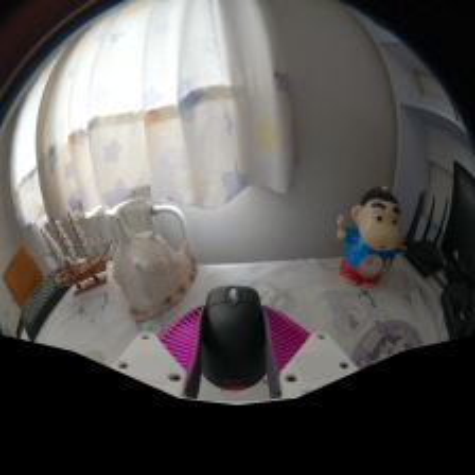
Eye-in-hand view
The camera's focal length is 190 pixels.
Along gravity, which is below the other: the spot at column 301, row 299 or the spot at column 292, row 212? the spot at column 301, row 299
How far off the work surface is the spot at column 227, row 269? 0.0 centimeters
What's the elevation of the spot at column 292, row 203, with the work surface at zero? 6.2 centimeters
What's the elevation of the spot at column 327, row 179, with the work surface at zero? 15.6 centimeters
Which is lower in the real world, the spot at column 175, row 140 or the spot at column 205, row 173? the spot at column 205, row 173
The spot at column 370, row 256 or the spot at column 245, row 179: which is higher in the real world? the spot at column 245, row 179
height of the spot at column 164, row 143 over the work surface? 29.9 centimeters
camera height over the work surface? 31.2 centimeters
